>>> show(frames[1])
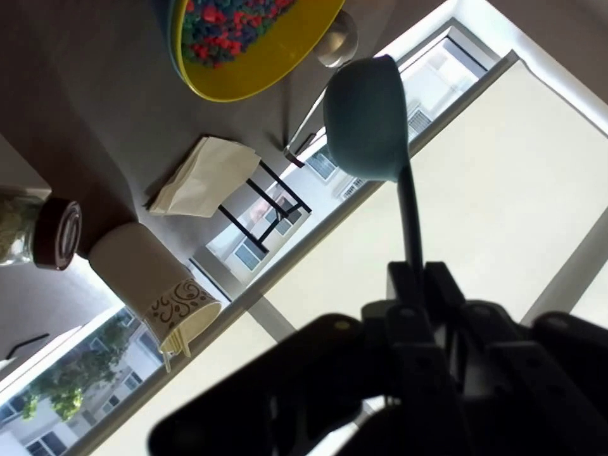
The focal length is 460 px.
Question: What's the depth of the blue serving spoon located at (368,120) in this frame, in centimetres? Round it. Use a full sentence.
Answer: The blue serving spoon located at (368,120) is at a depth of 17 centimetres.

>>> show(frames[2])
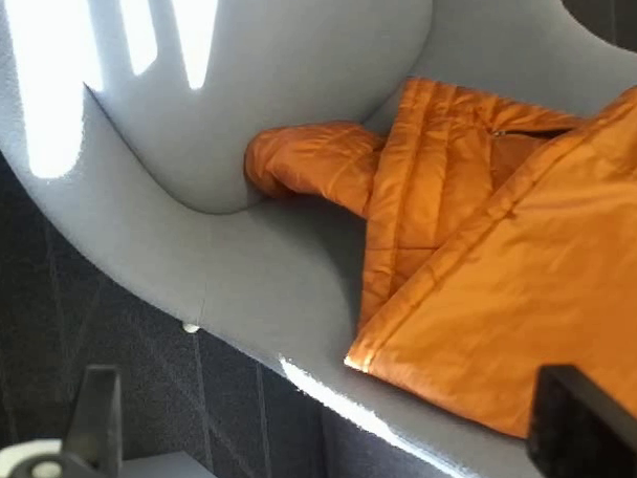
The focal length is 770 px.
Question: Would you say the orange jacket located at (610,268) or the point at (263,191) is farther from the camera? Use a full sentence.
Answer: From the camera's viewpoint, the farther of the orange jacket located at (610,268) and the point at (263,191) is the point at (263,191).

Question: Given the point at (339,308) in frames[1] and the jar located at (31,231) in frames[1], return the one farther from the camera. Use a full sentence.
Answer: Seen from the camera, of the point at (339,308) in frames[1] and the jar located at (31,231) in frames[1] the further one is the point at (339,308) in frames[1].

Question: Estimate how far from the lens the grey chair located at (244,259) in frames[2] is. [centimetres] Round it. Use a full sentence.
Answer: The distance between the lens and the grey chair located at (244,259) in frames[2] is 85 centimetres.

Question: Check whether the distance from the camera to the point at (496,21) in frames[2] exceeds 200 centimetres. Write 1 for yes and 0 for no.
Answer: 0

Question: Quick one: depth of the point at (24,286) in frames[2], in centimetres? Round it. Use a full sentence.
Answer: Along the camera's viewing axis, the point at (24,286) in frames[2] is 115 centimetres out.

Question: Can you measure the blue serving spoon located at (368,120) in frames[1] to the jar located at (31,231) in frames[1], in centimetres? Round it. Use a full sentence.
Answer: Taking depth into account, the blue serving spoon located at (368,120) in frames[1] and the jar located at (31,231) in frames[1] are 22 centimetres apart.

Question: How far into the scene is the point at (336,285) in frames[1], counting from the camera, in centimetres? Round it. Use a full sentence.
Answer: The point at (336,285) in frames[1] has a depth from the camera of 137 centimetres.

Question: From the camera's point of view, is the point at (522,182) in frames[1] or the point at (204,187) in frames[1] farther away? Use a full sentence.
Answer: In terms of distance to the camera, between the point at (204,187) in frames[1] and the point at (522,182) in frames[1] the larger belongs to the point at (522,182) in frames[1].

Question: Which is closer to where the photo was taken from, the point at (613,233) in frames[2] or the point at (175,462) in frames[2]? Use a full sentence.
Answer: Measured from the camera, the closer of the point at (613,233) in frames[2] and the point at (175,462) in frames[2] is the point at (613,233) in frames[2].

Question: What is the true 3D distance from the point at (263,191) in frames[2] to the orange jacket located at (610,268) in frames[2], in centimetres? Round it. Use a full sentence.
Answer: A string stretched from the point at (263,191) in frames[2] to the orange jacket located at (610,268) in frames[2] would measure 39 centimetres.

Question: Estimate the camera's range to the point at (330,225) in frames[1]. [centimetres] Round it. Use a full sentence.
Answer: The estimated depth of the point at (330,225) in frames[1] from the camera is 142 centimetres.

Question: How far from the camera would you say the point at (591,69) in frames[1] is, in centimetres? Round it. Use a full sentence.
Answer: The camera sees the point at (591,69) in frames[1] at a depth of 149 centimetres.

